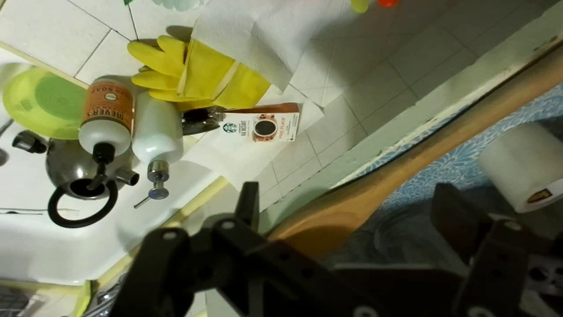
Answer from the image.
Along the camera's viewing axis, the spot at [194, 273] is 4.4 inches out.
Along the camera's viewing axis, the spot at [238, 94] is 22.3 inches out.
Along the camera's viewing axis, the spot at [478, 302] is 2.8 inches out.
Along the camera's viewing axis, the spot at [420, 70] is 22.8 inches out.
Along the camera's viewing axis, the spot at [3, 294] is 35.3 inches out.
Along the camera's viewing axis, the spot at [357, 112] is 25.0 inches out.
